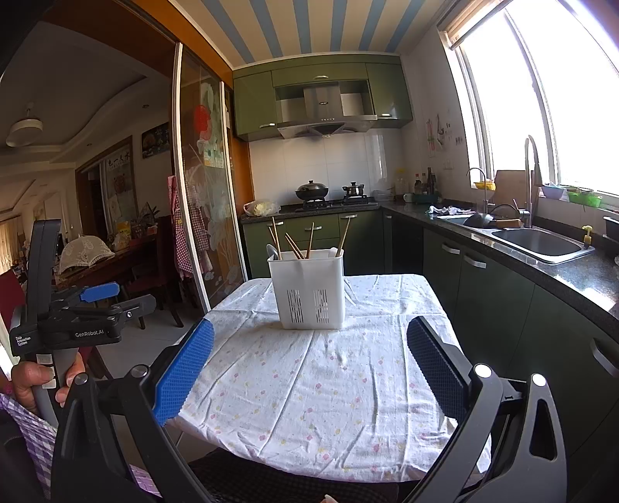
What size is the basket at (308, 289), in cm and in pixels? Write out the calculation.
True size ≈ 13.8 cm
Edges: (274, 290), (343, 288)
Size in the image = √((343 − 274)² + (290 − 288)²) = 69 px
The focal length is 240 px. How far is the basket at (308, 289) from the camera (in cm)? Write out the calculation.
Distance from the camera = focal length × true size ÷ size in the image = 240 × 13.8 ÷ 69 = 48.0 cm
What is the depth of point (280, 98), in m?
2.20
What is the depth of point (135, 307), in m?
0.17
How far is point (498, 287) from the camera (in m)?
0.56
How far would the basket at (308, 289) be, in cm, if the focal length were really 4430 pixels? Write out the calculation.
Distance from the camera = focal length × true size ÷ size in the image = 4430 × 13.8 ÷ 69 = 886.0 cm
